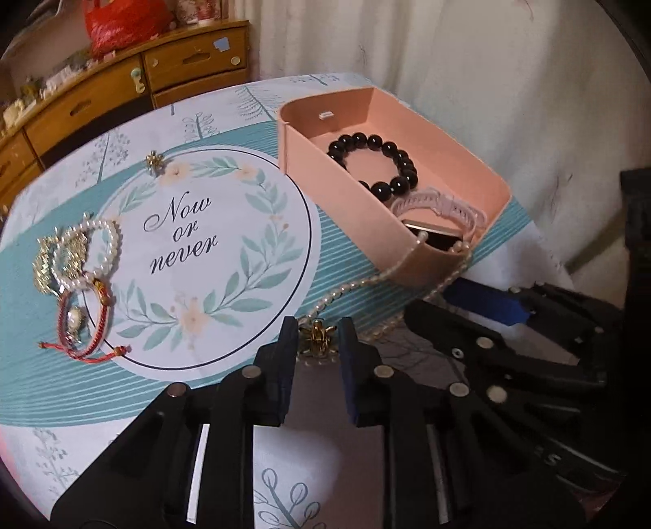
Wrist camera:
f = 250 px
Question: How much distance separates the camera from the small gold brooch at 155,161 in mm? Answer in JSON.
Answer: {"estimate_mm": 183}

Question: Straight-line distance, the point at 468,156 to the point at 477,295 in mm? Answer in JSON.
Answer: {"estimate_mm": 129}

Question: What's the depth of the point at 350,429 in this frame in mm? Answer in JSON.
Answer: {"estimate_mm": 110}

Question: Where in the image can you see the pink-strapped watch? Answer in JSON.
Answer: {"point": [438, 218]}

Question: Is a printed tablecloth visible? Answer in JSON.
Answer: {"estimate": true}

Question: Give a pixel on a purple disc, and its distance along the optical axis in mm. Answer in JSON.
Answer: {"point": null, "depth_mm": null}

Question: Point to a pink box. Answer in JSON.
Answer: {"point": [322, 191]}

